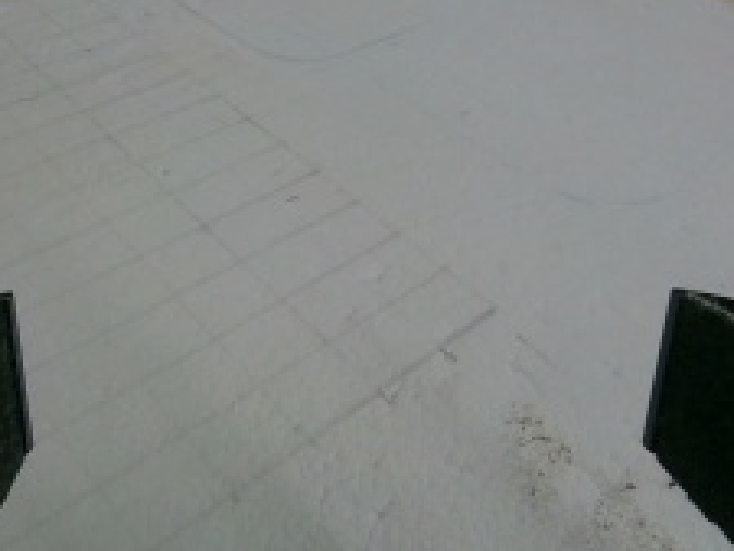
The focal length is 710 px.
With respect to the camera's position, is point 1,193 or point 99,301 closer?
point 99,301

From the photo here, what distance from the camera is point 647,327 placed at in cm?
21.9

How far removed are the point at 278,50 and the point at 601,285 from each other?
0.535 feet

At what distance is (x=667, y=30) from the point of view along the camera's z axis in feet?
1.168

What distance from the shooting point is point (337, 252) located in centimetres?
22.2

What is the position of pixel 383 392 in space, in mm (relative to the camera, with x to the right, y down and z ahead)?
(4, 31, 188)

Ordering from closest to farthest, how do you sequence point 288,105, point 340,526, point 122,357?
point 340,526 → point 122,357 → point 288,105

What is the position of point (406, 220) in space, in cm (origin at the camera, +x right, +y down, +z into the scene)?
(1.2, -1.8, 23.7)

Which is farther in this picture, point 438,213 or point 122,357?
point 438,213

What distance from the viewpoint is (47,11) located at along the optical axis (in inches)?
11.99

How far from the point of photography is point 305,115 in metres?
0.270

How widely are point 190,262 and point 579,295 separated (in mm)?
117

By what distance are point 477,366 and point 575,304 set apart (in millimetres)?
42

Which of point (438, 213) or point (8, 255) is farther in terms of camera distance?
point (438, 213)

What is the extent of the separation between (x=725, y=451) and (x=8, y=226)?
197 mm

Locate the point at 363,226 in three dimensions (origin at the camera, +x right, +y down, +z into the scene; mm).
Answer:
(-2, -16, 231)

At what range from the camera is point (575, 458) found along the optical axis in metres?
0.183

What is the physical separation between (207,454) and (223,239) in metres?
0.076

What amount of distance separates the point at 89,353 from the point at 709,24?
0.331 m

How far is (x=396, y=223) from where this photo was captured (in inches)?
9.25

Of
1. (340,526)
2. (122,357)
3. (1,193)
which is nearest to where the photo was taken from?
(340,526)

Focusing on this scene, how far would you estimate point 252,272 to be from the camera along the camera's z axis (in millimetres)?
211

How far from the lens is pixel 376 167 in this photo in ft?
0.831
